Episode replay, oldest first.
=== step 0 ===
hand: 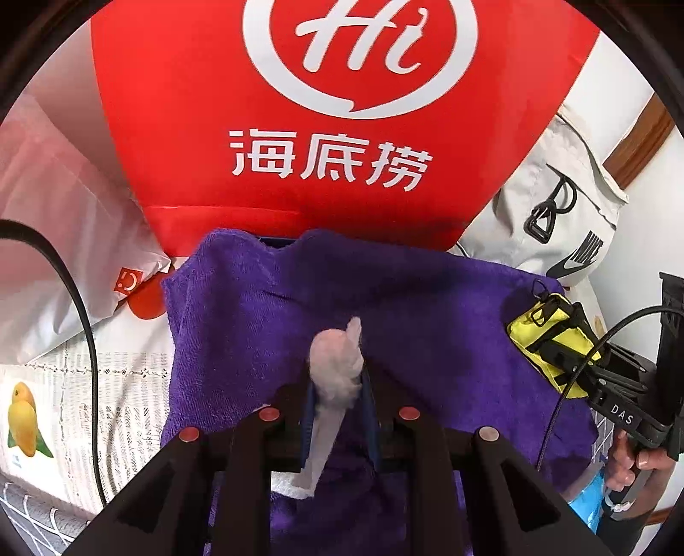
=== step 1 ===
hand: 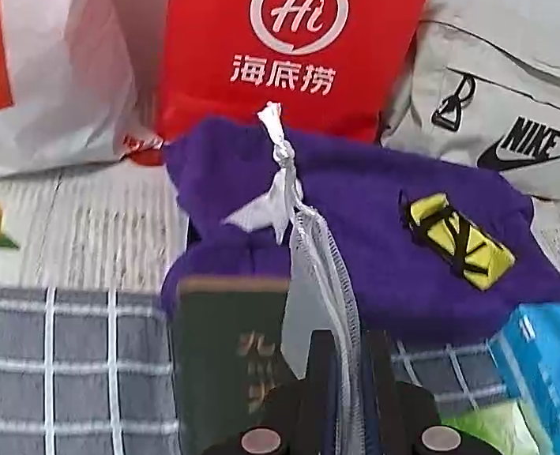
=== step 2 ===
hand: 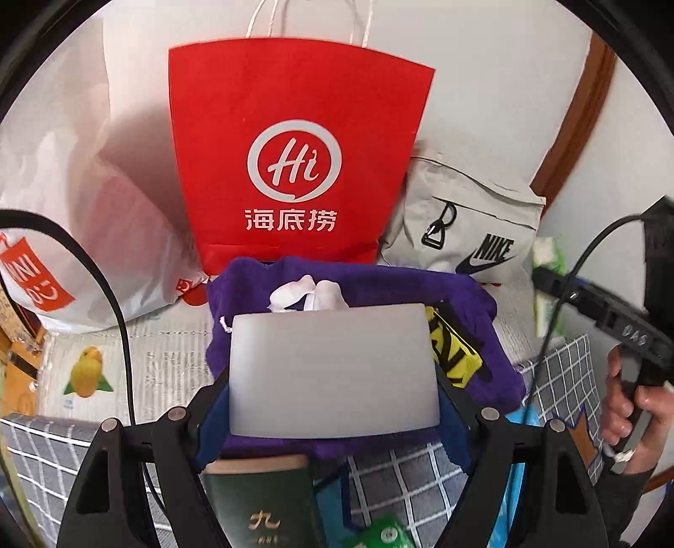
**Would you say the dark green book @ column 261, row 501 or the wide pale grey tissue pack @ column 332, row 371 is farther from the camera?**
The dark green book.

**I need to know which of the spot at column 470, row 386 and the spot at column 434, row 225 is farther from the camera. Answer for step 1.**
The spot at column 434, row 225.

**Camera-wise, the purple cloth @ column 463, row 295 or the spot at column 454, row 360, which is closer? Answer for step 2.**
The spot at column 454, row 360.

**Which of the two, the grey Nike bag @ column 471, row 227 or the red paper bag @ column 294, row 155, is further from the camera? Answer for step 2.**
The grey Nike bag.

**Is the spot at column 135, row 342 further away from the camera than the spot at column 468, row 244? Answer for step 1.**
No.

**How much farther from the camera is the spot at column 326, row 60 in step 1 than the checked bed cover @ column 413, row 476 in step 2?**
0.224 m.

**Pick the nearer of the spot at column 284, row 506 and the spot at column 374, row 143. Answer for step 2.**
The spot at column 284, row 506.

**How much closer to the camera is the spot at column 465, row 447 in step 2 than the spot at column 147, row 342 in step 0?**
0.075 m.

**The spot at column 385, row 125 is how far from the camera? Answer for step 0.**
0.095 m.

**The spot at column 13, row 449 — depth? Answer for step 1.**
0.232 m.

